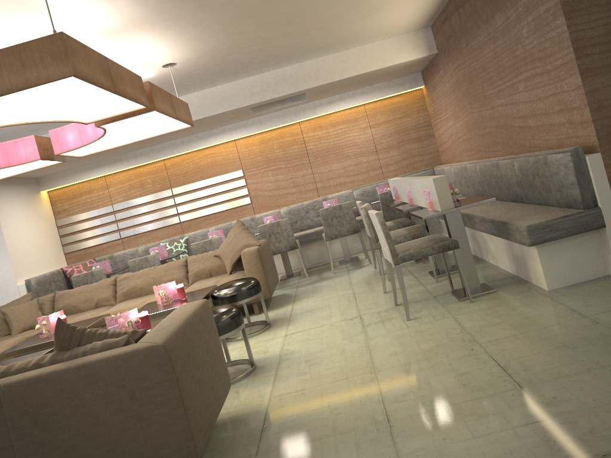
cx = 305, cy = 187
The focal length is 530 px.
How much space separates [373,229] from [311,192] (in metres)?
3.12

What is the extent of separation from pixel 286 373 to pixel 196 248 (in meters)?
3.22

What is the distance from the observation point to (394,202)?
217 inches

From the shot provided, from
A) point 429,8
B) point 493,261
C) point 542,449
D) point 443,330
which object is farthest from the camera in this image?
point 429,8

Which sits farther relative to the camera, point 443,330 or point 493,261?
point 493,261

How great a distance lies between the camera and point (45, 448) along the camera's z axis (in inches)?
80.6

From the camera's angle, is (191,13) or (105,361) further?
(191,13)

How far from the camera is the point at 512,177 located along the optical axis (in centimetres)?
438

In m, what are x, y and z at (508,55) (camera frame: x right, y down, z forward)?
(1.64, -1.07, 4.26)

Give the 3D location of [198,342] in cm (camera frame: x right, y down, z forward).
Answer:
(-49, 71, 241)

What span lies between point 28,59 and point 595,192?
131 inches

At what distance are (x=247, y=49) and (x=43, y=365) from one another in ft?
12.0

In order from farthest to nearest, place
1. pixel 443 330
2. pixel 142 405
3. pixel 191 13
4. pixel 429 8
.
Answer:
1. pixel 429 8
2. pixel 191 13
3. pixel 443 330
4. pixel 142 405

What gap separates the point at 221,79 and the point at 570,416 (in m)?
5.00

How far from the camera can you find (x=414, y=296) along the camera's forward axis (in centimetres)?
414

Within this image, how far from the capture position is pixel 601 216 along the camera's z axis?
10.7 feet

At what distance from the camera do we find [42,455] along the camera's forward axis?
205 cm

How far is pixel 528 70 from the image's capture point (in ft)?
13.0

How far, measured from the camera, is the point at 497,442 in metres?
1.88

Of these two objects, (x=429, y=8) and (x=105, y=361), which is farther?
(x=429, y=8)

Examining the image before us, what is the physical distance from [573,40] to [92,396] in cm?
326

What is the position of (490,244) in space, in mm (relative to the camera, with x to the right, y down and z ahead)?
(1554, 477, 4439)

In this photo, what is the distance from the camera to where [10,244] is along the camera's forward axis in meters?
6.53
